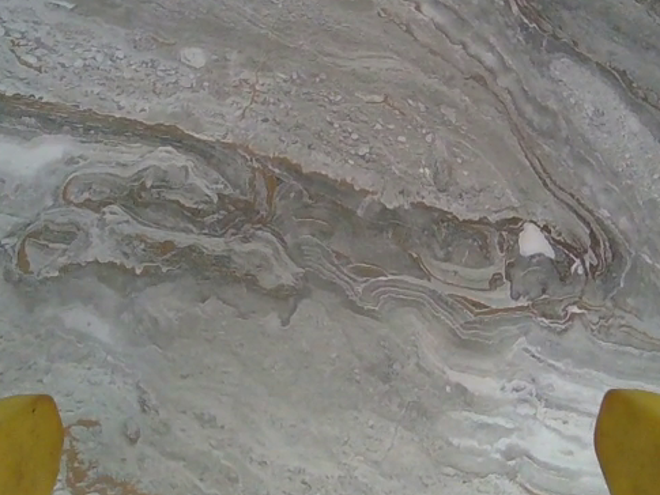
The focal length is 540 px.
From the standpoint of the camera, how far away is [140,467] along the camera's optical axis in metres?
0.164

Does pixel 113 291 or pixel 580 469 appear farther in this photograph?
pixel 580 469

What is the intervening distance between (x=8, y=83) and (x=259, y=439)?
15.0 centimetres

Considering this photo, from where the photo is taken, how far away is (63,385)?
161 millimetres

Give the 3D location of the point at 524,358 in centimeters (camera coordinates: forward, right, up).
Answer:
(24.0, 8.5, -4.8)

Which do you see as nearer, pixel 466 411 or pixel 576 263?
pixel 466 411

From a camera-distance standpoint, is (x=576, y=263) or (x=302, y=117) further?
(x=576, y=263)

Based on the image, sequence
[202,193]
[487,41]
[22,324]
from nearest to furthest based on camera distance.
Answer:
[22,324]
[202,193]
[487,41]

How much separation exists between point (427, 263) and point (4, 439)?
7.05 inches

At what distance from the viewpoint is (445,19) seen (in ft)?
0.934

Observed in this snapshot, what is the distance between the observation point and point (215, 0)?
225 mm

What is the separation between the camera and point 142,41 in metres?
0.205

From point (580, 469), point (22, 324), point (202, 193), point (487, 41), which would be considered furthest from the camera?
point (487, 41)

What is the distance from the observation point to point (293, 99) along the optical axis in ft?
0.746

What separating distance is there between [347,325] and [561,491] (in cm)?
11.5

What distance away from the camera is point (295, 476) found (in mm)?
183

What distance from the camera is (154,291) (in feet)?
0.590

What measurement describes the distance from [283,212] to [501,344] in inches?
4.38

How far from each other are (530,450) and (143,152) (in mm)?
195

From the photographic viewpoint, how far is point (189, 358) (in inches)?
7.04

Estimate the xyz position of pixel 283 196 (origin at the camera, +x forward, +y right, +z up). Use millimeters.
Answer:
(212, -19, 20)

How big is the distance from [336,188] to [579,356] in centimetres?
13.9

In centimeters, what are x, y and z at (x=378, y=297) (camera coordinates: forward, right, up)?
(21.7, 2.0, -2.0)
